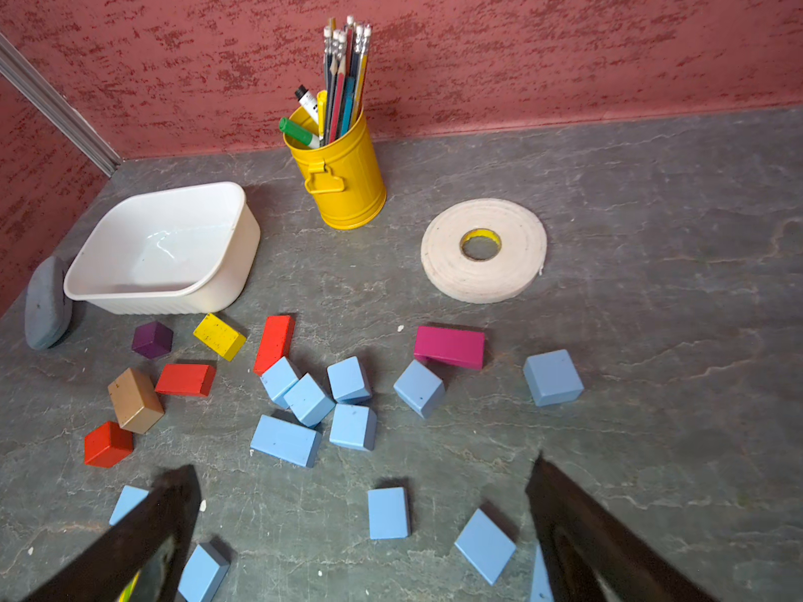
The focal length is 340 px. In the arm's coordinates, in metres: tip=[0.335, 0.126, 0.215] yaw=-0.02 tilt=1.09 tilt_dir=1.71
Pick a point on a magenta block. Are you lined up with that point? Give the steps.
Magenta block: at (447, 345)
Going straight down, the gripper lands at: (439, 525)
Offset right in the image: about 0.026 m
Offset up in the image: about 0.128 m
Image right, in the arm's axes = (cos(yaw), sin(yaw)) = (cos(-0.02), sin(-0.02)) = (1.000, -0.020)
Image up, in the arm's axes = (-sin(yaw), cos(yaw)) = (0.020, 1.000)
Move = offset right * image right + offset up * image up = 0.026 * (1.000, -0.020) + 0.128 * (0.020, 1.000) = (0.029, 0.127) m
Target = tip + move = (0.335, 0.126) + (0.029, 0.127) = (0.364, 0.253) m
Distance to move = sqrt(0.029^2 + 0.127^2) = 0.130 m
Lined up (within 0.02 m)? 0.130 >= 0.02, so no
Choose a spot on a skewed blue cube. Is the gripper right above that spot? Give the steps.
Skewed blue cube: at (551, 374)
Going straight down, the gripper lands at: (439, 525)
Offset right in the image: about 0.099 m
Offset up in the image: about 0.089 m
Image right, in the arm's axes = (cos(yaw), sin(yaw)) = (cos(-0.02), sin(-0.02)) = (1.000, -0.020)
Image up, in the arm's axes = (-sin(yaw), cos(yaw)) = (0.020, 1.000)
Move = offset right * image right + offset up * image up = 0.099 * (1.000, -0.020) + 0.089 * (0.020, 1.000) = (0.101, 0.087) m
Target = tip + move = (0.335, 0.126) + (0.101, 0.087) = (0.436, 0.213) m
Distance to move = sqrt(0.101^2 + 0.087^2) = 0.133 m
Lined up (within 0.02 m)? 0.133 >= 0.02, so no
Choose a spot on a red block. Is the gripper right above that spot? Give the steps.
Red block: at (110, 440)
Going straight down, the gripper lands at: (439, 525)
Offset right in the image: about -0.311 m
Offset up in the image: about 0.067 m
Image right, in the arm's axes = (cos(yaw), sin(yaw)) = (cos(-0.02), sin(-0.02)) = (1.000, -0.020)
Image up, in the arm's axes = (-sin(yaw), cos(yaw)) = (0.020, 1.000)
Move = offset right * image right + offset up * image up = -0.311 * (1.000, -0.020) + 0.067 * (0.020, 1.000) = (-0.310, 0.073) m
Target = tip + move = (0.335, 0.126) + (-0.310, 0.073) = (0.025, 0.199) m
Distance to move = sqrt((-0.310)^2 + 0.073^2) = 0.318 m
Lined up (within 0.02 m)? 0.318 >= 0.02, so no
